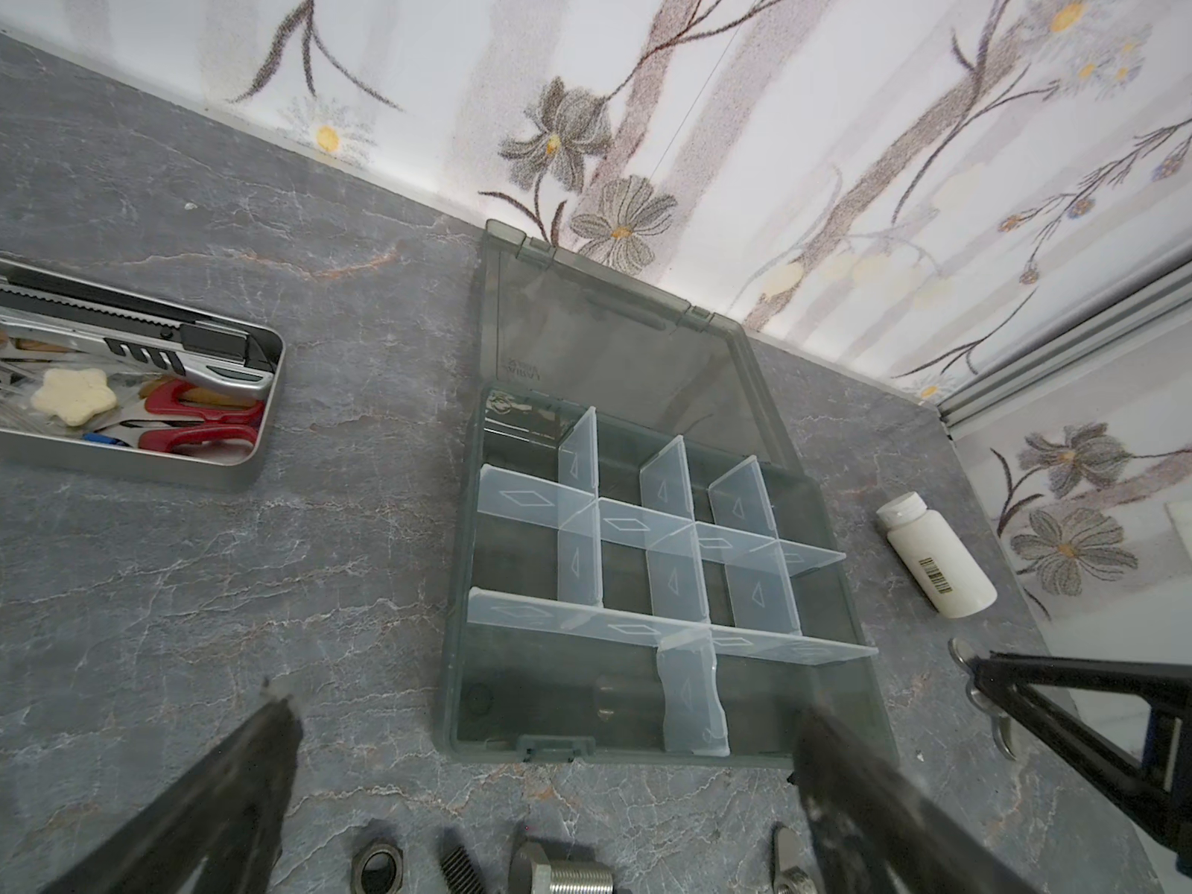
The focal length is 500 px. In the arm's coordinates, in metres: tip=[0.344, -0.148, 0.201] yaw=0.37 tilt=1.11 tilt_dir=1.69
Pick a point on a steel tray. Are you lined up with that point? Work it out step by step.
Steel tray: pixel (45, 457)
Where the gripper would land if lowered straight down: (364, 764)
Gap right in the picture ≈ -0.168 m
Gap up in the picture ≈ 0.114 m
Picture right, in the arm's axes = (cos(yaw), sin(yaw)) = (cos(0.37), sin(0.37)) = (0.932, 0.362)
Picture up, in the arm's axes = (-sin(yaw), cos(yaw)) = (-0.362, 0.932)
Move = gap right * picture right + gap up * picture up = -0.168 * (0.932, 0.362) + 0.114 * (-0.362, 0.932) = (-0.198, 0.045) m
Target = tip + move = (0.344, -0.148) + (-0.198, 0.045) = (0.146, -0.103) m
Distance to move = sqrt((-0.198)^2 + 0.045^2) = 0.203 m
Lined up (within 0.02 m)? 0.203 >= 0.02, so no
